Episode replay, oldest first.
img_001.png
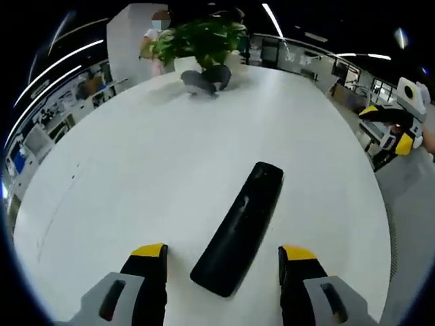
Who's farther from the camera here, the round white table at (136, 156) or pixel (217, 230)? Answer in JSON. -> {"result": "round white table at (136, 156)"}
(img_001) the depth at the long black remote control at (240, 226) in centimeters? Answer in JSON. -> {"result_cm": 12.3}
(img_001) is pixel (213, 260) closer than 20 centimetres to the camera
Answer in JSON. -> {"result": true}
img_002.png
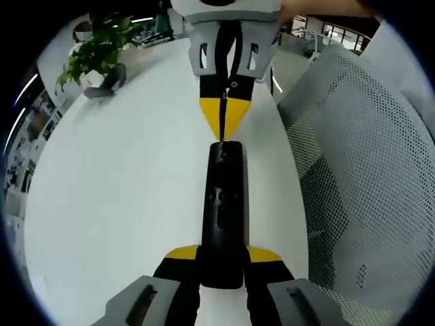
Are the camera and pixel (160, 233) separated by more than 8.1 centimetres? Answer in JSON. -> {"result": true}
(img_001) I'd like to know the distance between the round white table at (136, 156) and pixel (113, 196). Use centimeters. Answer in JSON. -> {"result_cm": 8.0}
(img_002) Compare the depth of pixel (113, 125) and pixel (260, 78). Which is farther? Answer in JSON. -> {"result": "pixel (113, 125)"}
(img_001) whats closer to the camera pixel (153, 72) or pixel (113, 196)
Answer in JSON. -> {"result": "pixel (113, 196)"}
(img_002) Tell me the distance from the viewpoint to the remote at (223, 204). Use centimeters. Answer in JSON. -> {"result_cm": 12.6}
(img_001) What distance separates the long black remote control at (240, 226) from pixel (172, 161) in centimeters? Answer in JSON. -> {"result_cm": 13.3}
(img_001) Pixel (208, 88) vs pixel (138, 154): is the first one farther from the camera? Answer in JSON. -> {"result": true}
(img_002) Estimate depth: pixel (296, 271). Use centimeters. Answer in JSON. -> {"result_cm": 10.8}
